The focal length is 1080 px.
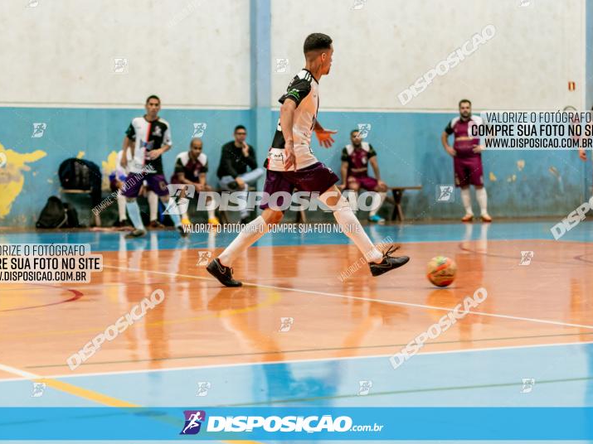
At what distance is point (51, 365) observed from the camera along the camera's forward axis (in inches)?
242

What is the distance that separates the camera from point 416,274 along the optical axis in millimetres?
11961

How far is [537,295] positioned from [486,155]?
16.8 meters

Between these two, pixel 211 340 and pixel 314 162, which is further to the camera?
pixel 314 162

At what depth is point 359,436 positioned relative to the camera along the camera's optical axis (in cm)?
450

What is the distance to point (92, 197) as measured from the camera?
22.3 metres

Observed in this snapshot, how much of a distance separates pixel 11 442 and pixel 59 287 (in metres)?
6.48

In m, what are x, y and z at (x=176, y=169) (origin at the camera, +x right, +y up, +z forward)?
(-2.52, 1.10, 22.51)

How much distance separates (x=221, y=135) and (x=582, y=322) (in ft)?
53.5

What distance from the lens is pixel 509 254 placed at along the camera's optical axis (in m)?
14.7

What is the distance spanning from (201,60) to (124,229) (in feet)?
14.4

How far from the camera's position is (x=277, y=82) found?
78.4ft

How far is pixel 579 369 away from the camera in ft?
19.5

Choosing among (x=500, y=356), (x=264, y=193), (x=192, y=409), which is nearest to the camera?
(x=192, y=409)

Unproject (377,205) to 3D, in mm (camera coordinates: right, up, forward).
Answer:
(1858, 389, 24668)

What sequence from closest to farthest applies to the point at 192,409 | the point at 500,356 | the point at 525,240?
1. the point at 192,409
2. the point at 500,356
3. the point at 525,240

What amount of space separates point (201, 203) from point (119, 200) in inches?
75.1

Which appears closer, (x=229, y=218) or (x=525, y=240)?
(x=525, y=240)

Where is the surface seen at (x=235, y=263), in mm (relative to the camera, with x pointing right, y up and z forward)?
(-768, -513, 13470)

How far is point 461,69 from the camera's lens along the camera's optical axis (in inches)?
1023

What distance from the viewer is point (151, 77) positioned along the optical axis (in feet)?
75.3

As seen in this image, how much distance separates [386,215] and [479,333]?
59.1 feet
